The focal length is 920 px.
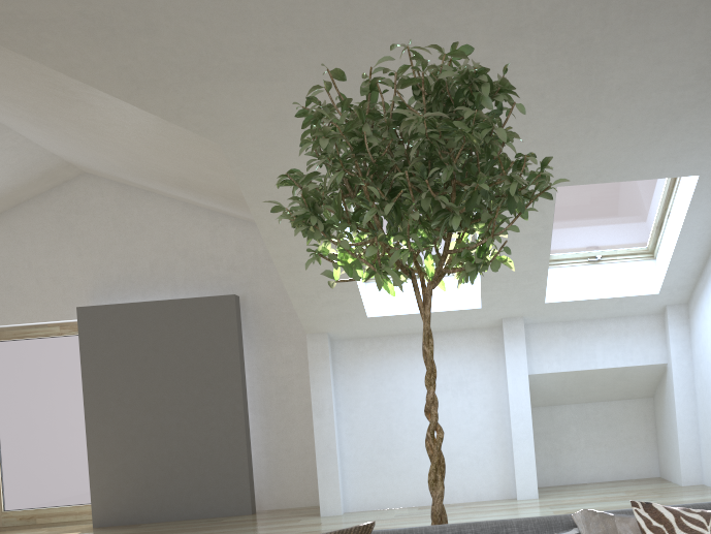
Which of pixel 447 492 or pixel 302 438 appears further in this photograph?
pixel 302 438

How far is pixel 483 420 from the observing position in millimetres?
8598

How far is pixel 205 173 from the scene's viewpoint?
7.67 meters

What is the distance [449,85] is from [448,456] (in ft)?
21.4

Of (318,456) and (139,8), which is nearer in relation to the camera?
(139,8)

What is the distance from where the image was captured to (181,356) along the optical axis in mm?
9586

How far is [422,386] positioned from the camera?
872 cm

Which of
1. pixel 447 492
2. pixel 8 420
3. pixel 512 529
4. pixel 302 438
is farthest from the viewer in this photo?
pixel 8 420

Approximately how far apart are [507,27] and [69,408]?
22.5ft

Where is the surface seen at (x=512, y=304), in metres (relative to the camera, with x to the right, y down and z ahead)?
(1.43, 0.33, 8.30)

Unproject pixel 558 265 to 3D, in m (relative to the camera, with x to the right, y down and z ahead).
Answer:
(1.86, -0.02, 8.32)

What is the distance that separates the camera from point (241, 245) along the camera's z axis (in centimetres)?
1000

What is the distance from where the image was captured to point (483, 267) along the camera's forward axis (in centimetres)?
264

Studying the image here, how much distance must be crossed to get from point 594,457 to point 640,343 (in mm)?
1458

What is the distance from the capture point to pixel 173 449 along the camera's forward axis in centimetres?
946

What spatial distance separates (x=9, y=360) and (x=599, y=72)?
7.31m

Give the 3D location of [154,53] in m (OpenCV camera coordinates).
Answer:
(-1.11, -1.18, 5.57)

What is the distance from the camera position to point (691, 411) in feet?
26.9

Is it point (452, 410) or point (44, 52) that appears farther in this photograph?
point (452, 410)

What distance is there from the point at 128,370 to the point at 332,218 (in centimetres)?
717

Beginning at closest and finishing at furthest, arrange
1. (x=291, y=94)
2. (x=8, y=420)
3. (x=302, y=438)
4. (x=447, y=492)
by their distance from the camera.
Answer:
(x=291, y=94) < (x=447, y=492) < (x=302, y=438) < (x=8, y=420)

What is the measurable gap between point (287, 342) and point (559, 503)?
3.47m

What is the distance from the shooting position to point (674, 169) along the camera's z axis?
6.53 m
